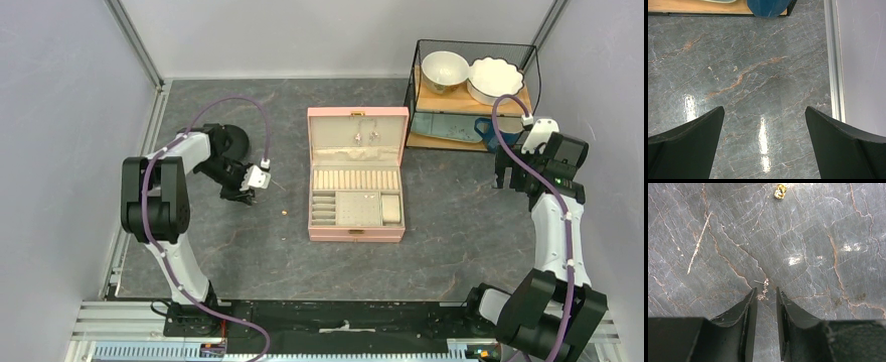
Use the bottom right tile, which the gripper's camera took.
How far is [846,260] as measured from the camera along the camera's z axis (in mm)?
150

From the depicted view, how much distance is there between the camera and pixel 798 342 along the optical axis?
2.01 inches

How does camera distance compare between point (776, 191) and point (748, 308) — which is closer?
point (748, 308)

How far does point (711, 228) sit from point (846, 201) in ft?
0.428

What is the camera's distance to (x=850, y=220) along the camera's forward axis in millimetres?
142

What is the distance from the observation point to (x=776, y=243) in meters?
0.148

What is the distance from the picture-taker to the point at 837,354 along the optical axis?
0.030 meters

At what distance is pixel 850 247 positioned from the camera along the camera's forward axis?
14.7cm

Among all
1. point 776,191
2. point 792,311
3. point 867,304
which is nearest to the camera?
point 792,311

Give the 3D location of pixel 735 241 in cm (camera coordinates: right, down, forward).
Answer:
(-3.2, -3.1, 14.9)

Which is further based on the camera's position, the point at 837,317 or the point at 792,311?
the point at 837,317

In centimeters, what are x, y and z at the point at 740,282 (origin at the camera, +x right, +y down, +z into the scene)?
(-2.7, 1.0, 15.8)

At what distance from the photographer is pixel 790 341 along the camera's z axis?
0.208ft

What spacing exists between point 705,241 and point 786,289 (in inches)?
3.77

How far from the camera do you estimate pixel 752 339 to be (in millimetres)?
110

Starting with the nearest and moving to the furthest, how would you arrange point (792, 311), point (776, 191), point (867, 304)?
point (792, 311), point (776, 191), point (867, 304)

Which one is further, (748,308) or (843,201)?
(843,201)

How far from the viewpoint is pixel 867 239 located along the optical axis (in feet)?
0.476

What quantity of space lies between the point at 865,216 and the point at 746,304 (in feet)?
0.449

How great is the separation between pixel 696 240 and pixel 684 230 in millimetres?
14

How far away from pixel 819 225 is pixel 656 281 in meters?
0.178

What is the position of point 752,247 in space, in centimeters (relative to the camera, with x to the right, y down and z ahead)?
(-1.4, -2.5, 15.0)

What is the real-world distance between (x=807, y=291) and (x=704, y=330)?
0.135 meters
